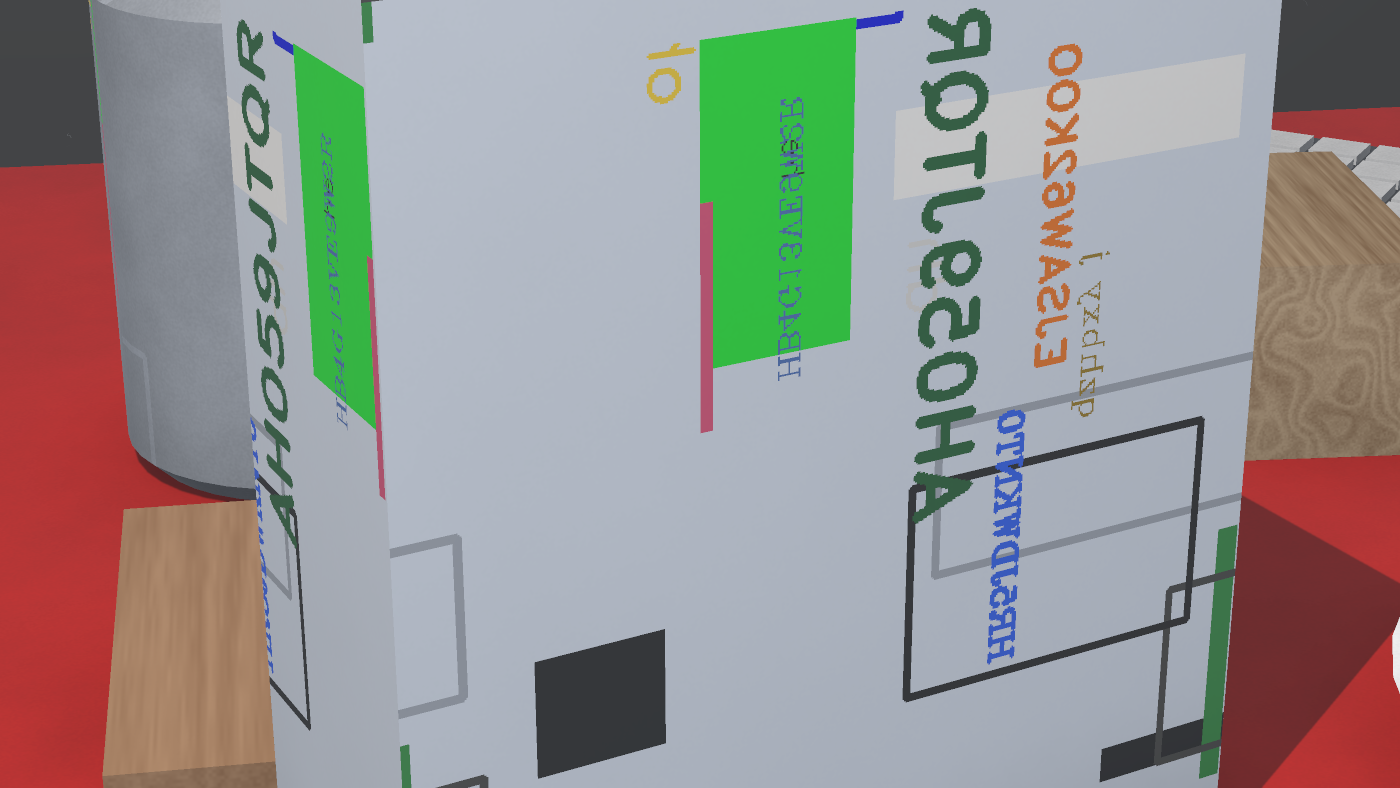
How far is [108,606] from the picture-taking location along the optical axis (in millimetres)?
604

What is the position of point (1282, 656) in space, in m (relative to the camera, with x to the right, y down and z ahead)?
(0.127, 0.057, 0.580)

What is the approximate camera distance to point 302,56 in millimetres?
390

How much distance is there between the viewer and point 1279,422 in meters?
0.674

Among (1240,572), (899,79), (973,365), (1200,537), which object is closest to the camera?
(899,79)

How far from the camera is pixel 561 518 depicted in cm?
41.0

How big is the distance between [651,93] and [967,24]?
2.21 inches

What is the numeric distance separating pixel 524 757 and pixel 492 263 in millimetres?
83

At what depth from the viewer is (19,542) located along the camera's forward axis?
635 millimetres

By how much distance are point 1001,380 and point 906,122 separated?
52mm

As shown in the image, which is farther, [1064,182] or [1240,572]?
[1240,572]

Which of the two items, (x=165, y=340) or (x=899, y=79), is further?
(x=165, y=340)

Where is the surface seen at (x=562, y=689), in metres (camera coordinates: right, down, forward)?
(-0.022, 0.047, 0.421)

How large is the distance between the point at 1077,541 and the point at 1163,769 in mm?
57

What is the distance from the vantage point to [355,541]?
1.344ft

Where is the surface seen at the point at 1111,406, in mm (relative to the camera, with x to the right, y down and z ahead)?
(71, 2, 458)

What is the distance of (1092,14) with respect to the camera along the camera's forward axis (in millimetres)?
427

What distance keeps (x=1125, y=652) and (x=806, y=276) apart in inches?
4.26

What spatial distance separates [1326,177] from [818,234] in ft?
1.136

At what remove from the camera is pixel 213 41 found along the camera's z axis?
1.990ft

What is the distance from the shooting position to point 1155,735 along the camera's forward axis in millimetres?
491

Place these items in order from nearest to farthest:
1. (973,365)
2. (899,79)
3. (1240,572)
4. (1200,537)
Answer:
(899,79)
(973,365)
(1200,537)
(1240,572)

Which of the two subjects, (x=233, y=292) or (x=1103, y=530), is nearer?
(x=1103, y=530)
